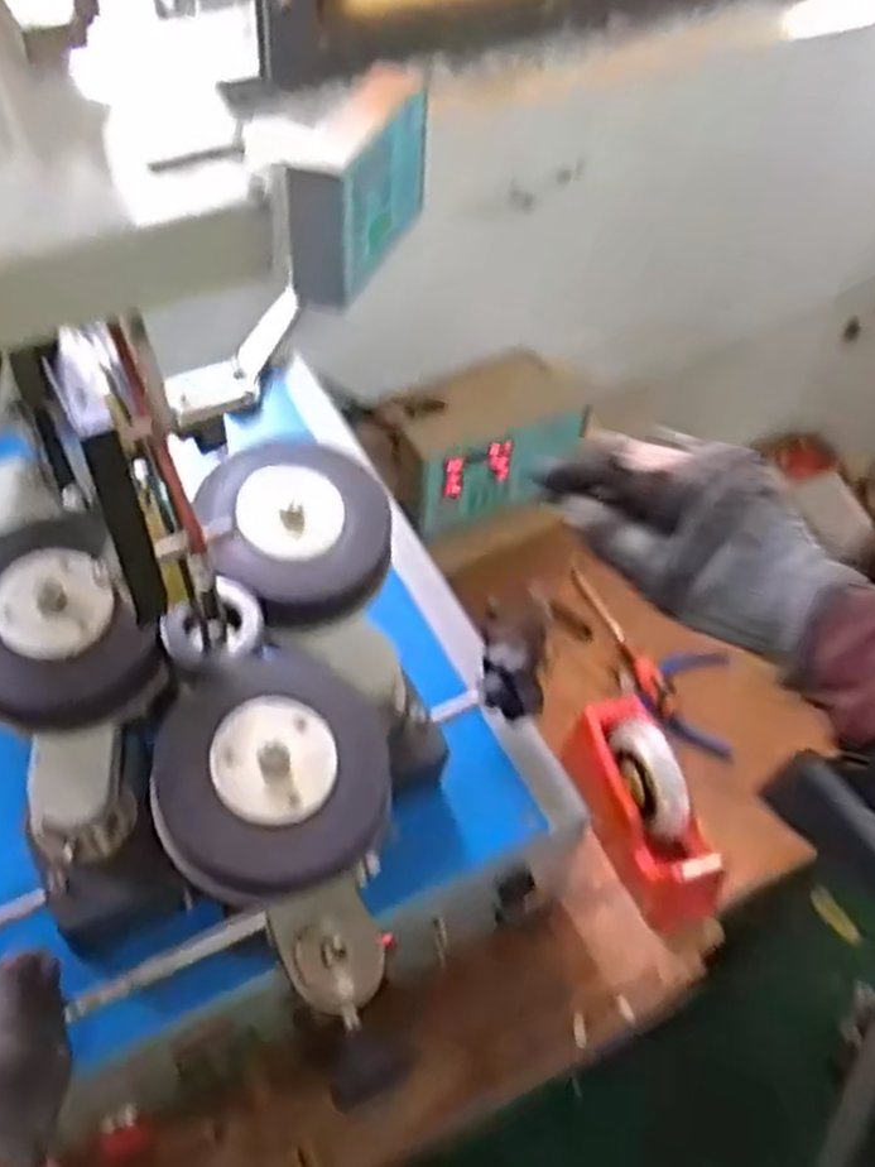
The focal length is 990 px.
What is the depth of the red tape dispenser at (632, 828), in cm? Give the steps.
Edge pixels: (593, 701), (698, 921)
True span: about 23.3 cm
Apparent span = sqrt((698 - 593)^2 + (921 - 701)^2) = 244 px
Distance from the camera = focal length * true span / apparent span = 990 * 23.3 / 244 = 94.5 cm
